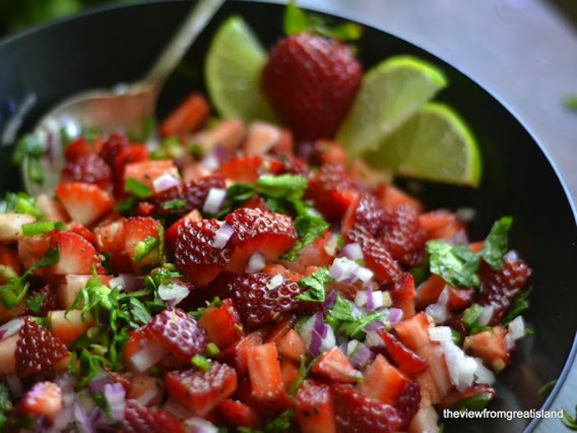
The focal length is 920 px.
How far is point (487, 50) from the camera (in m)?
0.344
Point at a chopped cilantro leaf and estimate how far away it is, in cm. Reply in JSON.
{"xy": [497, 243], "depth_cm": 25.6}
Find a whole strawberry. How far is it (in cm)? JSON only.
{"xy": [311, 84], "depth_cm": 28.7}
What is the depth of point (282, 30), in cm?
29.9
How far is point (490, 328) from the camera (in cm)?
24.1
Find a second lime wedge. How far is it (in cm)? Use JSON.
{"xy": [388, 101], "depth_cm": 28.6}
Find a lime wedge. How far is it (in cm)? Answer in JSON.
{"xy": [431, 148], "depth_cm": 28.0}
